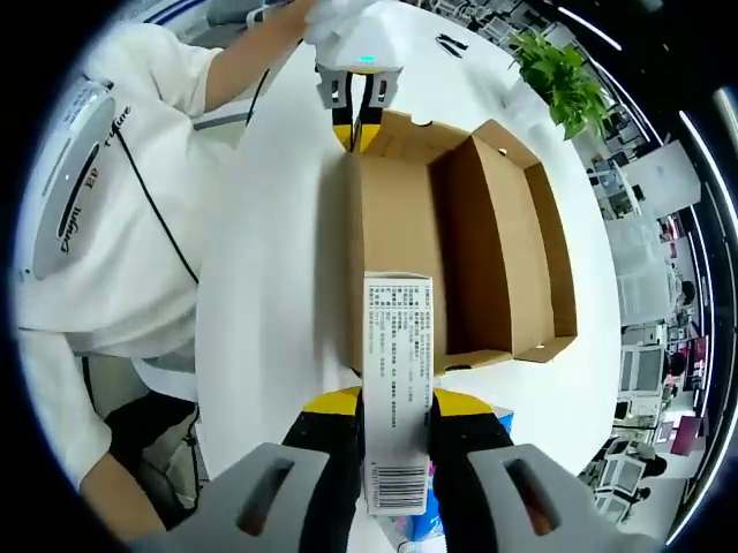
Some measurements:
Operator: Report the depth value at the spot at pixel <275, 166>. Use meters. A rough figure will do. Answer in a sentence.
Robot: From the lens, the spot at pixel <275, 166> is about 0.27 m away.
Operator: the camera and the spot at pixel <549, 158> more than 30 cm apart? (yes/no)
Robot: Yes
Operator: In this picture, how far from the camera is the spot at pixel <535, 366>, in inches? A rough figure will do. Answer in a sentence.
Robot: The spot at pixel <535, 366> appears at a camera distance of 14 in.
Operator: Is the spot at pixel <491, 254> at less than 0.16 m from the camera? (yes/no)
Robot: No
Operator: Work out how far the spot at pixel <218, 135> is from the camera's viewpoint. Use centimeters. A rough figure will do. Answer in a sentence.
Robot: The spot at pixel <218, 135> lies at roughly 24 cm from the camera.
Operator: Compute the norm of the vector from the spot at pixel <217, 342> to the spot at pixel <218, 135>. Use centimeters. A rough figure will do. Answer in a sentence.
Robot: The distance from the spot at pixel <217, 342> to the spot at pixel <218, 135> is 29 cm.
